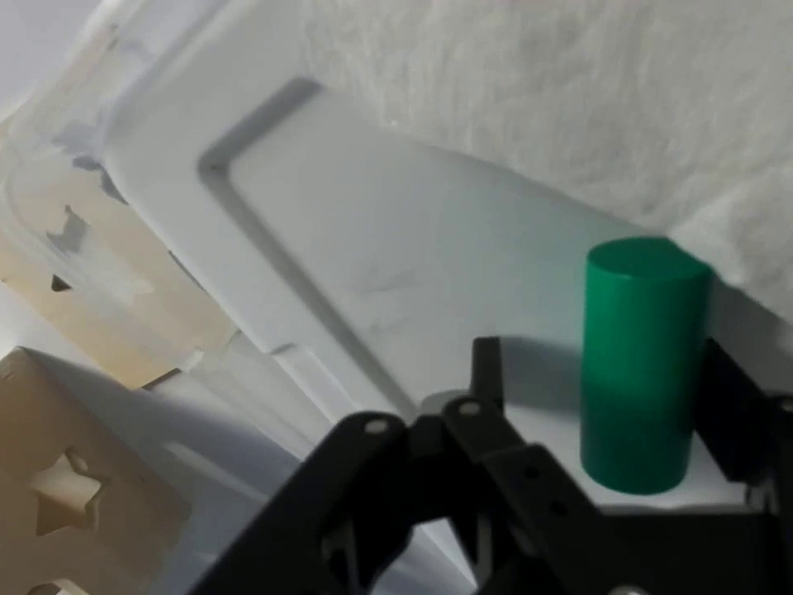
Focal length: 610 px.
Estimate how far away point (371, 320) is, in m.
0.164
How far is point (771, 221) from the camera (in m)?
0.098
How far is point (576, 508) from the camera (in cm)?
8.8
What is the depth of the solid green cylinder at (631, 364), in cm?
14.2
